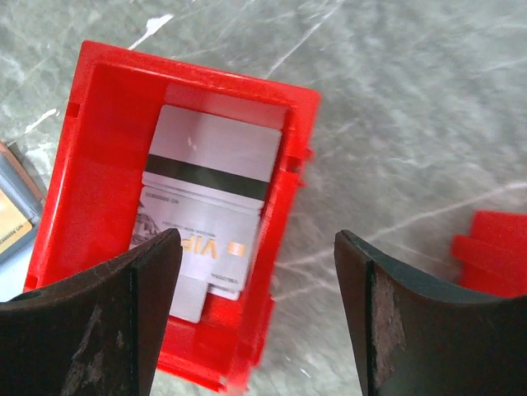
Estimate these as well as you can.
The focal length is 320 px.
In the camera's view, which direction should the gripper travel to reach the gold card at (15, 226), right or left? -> left
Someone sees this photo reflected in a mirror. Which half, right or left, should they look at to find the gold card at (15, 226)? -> right
